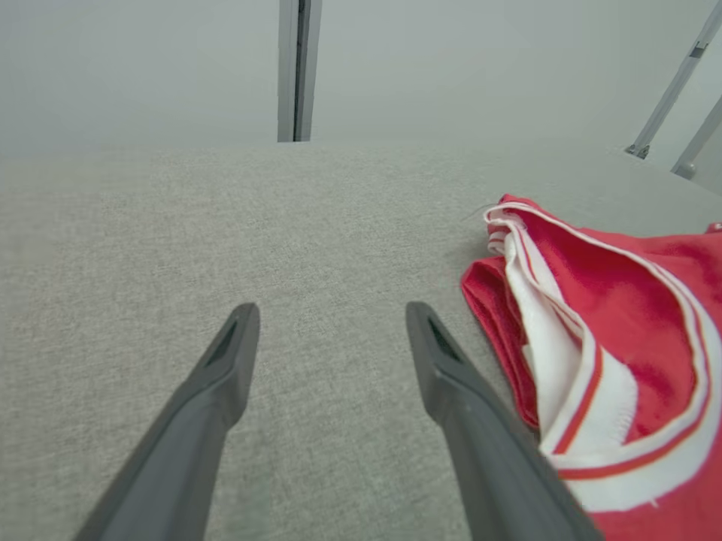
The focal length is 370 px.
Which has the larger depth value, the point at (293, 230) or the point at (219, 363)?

The point at (293, 230)

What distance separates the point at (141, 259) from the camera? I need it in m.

0.190 m

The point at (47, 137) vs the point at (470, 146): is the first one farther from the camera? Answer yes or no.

Yes

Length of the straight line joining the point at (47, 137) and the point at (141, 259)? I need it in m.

0.481 m

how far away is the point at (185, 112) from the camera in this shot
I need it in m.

0.561 m

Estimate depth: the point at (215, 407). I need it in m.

0.072 m

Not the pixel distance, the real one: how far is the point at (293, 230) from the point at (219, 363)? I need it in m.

0.157 m

